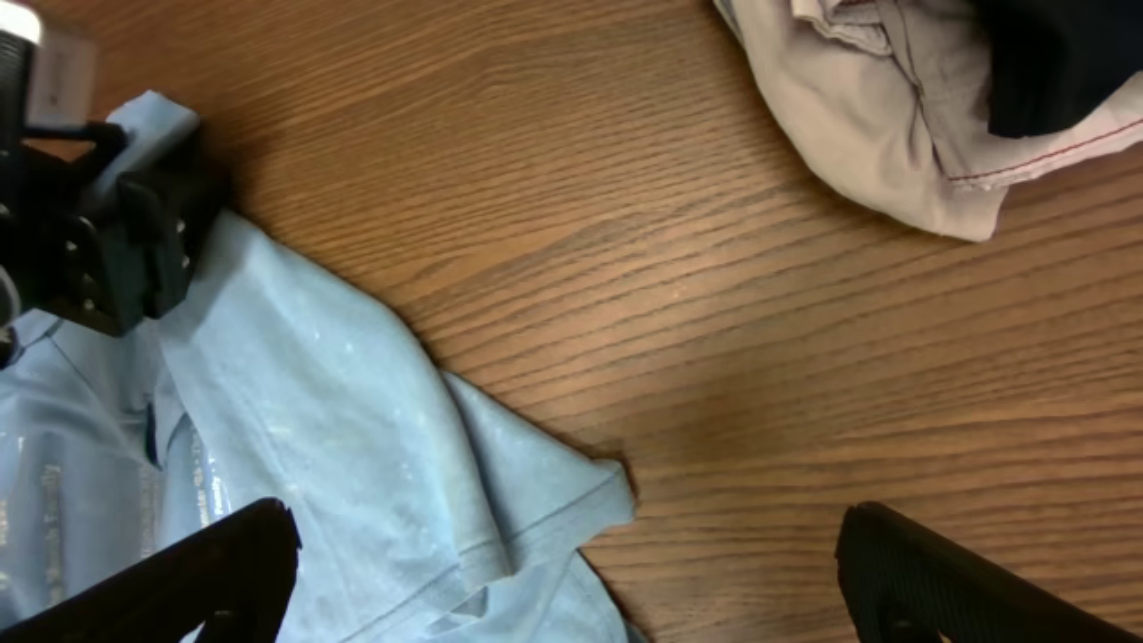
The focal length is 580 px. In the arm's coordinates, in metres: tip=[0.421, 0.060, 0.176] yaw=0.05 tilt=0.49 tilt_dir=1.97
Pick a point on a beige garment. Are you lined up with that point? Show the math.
Beige garment: at (858, 108)
Spot straight below the gripper: (637, 403)
Gap right in the image: about 0.085 m
Gap up in the image: about 0.117 m
Image right, in the arm's axes = (cos(yaw), sin(yaw)) = (cos(0.05), sin(0.05)) = (0.999, 0.050)
Image up, in the arm's axes = (-sin(yaw), cos(yaw)) = (-0.050, 0.999)
Move = gap right * image right + gap up * image up = 0.085 * (0.999, 0.050) + 0.117 * (-0.050, 0.999) = (0.079, 0.121) m
Target = tip + move = (0.421, 0.060) + (0.079, 0.121) = (0.500, 0.181) m
Distance to move = sqrt(0.079^2 + 0.121^2) = 0.145 m
Lined up (within 0.02 m)? 0.145 >= 0.02, so no
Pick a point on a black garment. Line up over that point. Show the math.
Black garment: at (1054, 65)
Spot straight below the gripper: (637, 403)
Gap right in the image: about 0.119 m
Gap up in the image: about 0.106 m
Image right, in the arm's axes = (cos(yaw), sin(yaw)) = (cos(0.05), sin(0.05)) = (0.999, 0.050)
Image up, in the arm's axes = (-sin(yaw), cos(yaw)) = (-0.050, 0.999)
Move = gap right * image right + gap up * image up = 0.119 * (0.999, 0.050) + 0.106 * (-0.050, 0.999) = (0.114, 0.112) m
Target = tip + move = (0.421, 0.060) + (0.114, 0.112) = (0.535, 0.172) m
Distance to move = sqrt(0.114^2 + 0.112^2) = 0.160 m
Lined up before moving (within 0.02 m)? 0.160 >= 0.02, so no
